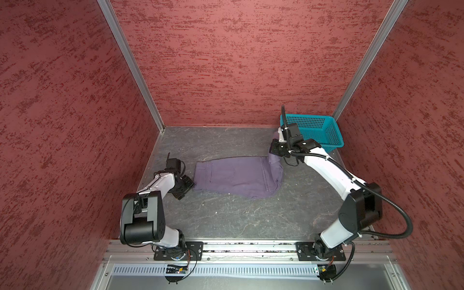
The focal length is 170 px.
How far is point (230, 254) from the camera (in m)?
0.757
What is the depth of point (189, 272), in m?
0.705
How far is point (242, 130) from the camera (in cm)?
123.0
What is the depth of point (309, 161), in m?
0.588
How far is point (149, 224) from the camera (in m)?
0.444
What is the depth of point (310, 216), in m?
0.858
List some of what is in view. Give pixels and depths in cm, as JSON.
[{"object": "white slotted cable duct", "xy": [116, 271], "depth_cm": 71.0}, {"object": "aluminium front rail", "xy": [240, 254], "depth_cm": 75.1}]
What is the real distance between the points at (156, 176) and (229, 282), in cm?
50.5
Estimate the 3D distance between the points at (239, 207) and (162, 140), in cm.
67.6
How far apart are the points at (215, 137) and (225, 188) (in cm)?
39.5
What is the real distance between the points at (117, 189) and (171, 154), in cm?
34.2
